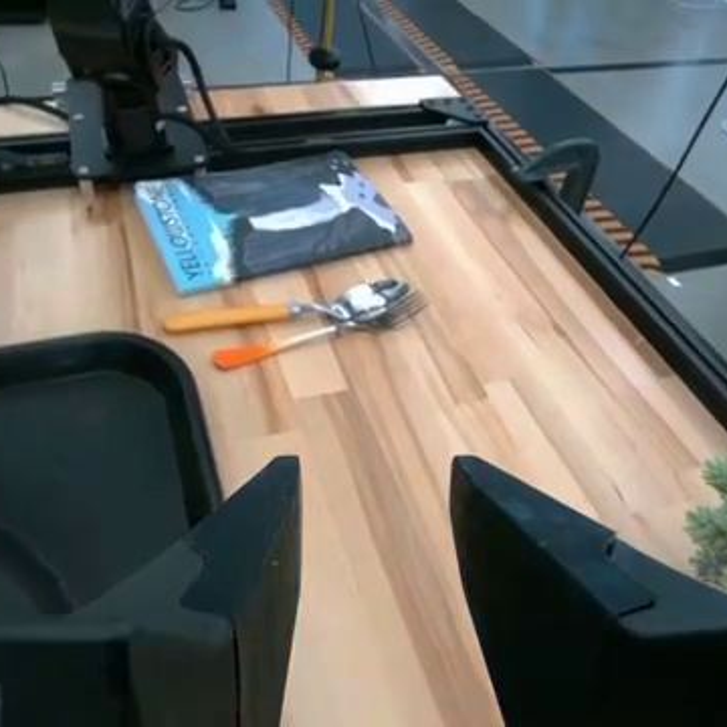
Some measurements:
the fork at (309, 338) left/right from fingers ... left 22mm
the fork at (309, 338) z distance from camera ... 511mm
